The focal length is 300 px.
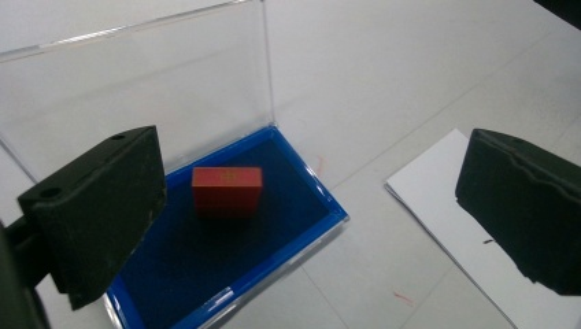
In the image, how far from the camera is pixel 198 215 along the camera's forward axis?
0.168 metres

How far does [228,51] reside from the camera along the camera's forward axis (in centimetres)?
23.9

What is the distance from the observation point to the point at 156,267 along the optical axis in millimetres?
154

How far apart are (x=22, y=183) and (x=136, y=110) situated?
80 mm

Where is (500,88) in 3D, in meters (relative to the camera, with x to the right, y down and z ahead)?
(0.229, -0.083, 0.321)

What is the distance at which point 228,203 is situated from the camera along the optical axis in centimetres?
15.5

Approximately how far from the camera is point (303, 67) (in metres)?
0.275

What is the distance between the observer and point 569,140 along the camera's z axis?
30.0cm

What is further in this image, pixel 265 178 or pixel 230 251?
pixel 265 178

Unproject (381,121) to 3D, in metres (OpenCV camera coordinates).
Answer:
(0.080, -0.038, 0.260)

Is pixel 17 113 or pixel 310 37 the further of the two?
pixel 310 37

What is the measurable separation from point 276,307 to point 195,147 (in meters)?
0.119

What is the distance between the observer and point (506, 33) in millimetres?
386

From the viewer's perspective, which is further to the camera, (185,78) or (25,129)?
(185,78)

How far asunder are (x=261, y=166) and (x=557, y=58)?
0.429 metres

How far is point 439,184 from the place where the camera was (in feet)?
0.770

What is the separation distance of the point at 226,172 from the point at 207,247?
50mm

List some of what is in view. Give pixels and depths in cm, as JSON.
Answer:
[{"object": "white paper sheet", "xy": [451, 213], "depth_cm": 22.3}, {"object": "small red block", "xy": [228, 191], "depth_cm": 14.3}]
